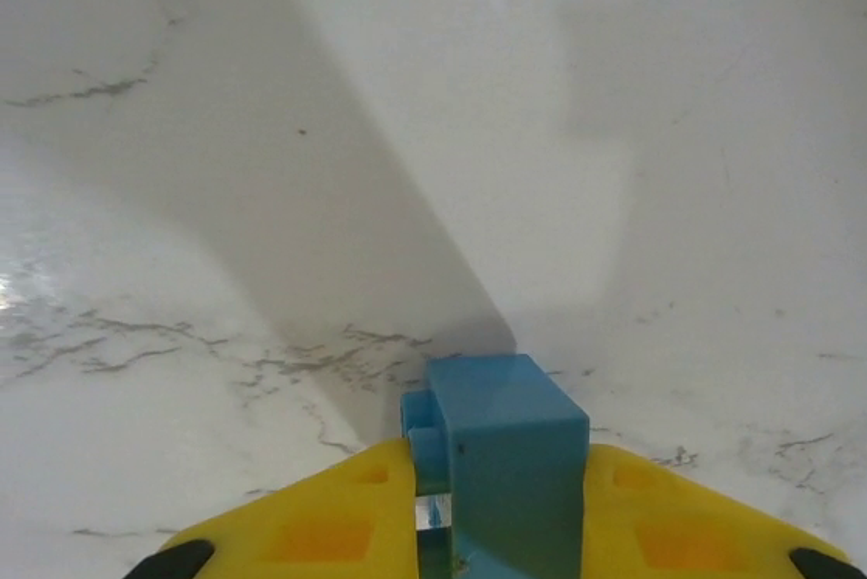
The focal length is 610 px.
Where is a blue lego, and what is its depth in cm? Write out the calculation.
Location: (504, 520)
Edges: (428, 503), (582, 484)
Apparent size = √((582 − 428)² + (503 − 484)²) = 155 px
True size ≈ 2.0 cm
Distance from the camera = focal length × true size ÷ apparent size = 610 × 2.0 ÷ 155 = 7.9 cm
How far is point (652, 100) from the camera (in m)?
0.110
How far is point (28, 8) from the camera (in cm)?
8.8
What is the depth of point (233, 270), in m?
0.099
